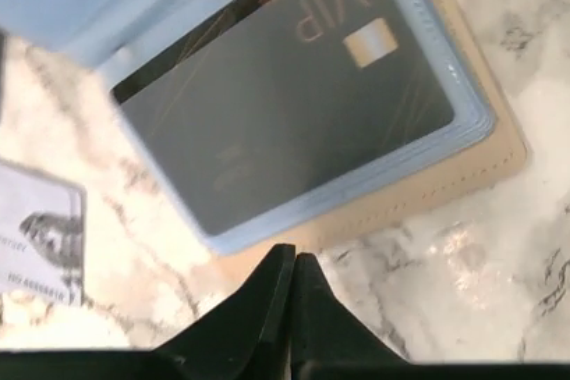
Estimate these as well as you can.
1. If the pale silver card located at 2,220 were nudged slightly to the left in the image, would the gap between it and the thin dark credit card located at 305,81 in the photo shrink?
No.
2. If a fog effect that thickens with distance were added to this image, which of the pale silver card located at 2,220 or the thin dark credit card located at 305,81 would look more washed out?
The pale silver card.
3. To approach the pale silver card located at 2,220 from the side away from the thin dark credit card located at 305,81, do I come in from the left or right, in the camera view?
Left.
